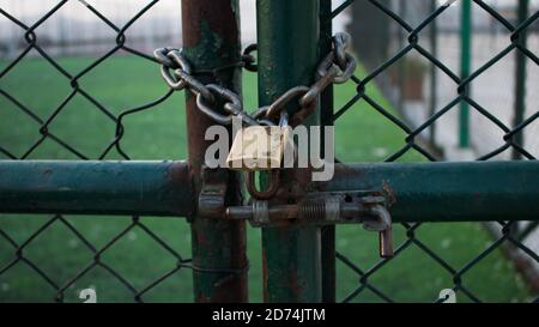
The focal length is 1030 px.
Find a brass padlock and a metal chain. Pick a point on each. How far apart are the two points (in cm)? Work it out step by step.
Brass padlock: at (261, 147), depth: about 78.2 cm
Metal chain: at (264, 114), depth: about 82.1 cm
Gap in the image plane: about 2.7 cm
Depth gap = 82.1 - 78.2 = 3.9 cm
Total distance = sqrt(gap in the image plane^2 + depth gap^2) = sqrt(2.7^2 + 3.9^2) = 4.7 cm
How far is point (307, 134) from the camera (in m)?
0.852
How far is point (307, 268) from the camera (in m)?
0.870
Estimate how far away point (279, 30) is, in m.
0.830
